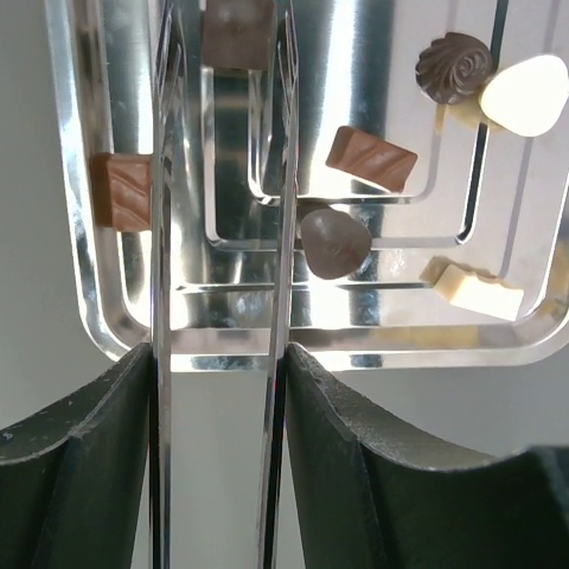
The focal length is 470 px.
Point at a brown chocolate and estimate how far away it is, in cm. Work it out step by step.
Location: (360, 154)
Edge pixels: (333, 143), (408, 174)
Size in the image = √((408 − 333)² + (174 − 143)²) = 81 px
Physical size ≈ 3.6 cm
Distance from the camera = focal length × physical size ÷ size in the image = 470 × 3.6 ÷ 81 = 20.9 cm
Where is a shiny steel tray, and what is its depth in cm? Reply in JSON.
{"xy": [499, 202], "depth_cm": 22.6}
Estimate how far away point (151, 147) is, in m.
0.214
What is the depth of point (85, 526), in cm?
7.5
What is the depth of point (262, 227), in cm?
23.0
